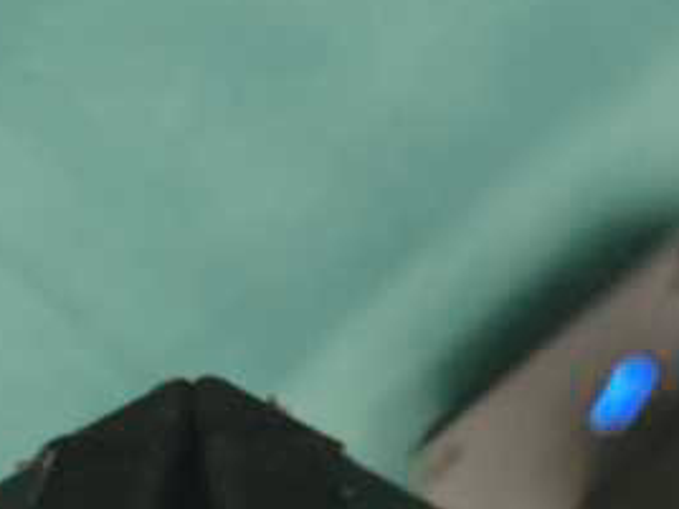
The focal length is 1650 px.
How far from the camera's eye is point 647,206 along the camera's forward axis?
0.42 metres

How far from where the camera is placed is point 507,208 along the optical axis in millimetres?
425

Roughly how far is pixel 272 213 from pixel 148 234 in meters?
0.03

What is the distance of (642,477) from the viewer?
42.0 centimetres

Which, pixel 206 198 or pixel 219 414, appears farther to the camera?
pixel 206 198

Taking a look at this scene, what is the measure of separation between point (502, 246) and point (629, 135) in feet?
0.14

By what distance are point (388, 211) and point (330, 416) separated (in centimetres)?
5.9

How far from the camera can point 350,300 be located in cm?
43.3

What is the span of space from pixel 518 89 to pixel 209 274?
0.09 meters

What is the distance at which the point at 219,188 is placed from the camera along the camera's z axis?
426 mm

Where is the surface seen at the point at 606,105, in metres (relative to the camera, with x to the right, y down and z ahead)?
(0.066, -0.037, 0.417)

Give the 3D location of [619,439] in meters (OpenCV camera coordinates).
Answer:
(0.070, 0.046, 0.418)

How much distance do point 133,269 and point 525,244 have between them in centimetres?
10.2

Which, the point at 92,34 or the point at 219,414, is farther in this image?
the point at 92,34

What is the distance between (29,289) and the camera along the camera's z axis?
435 millimetres

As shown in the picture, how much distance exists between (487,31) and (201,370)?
0.12 meters

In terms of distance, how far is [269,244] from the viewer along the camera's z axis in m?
0.43

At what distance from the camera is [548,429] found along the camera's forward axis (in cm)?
41.9

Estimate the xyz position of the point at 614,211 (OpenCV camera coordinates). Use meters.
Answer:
(0.069, -0.011, 0.425)

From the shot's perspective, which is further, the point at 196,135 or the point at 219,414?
the point at 196,135

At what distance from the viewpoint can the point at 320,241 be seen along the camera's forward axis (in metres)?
0.43
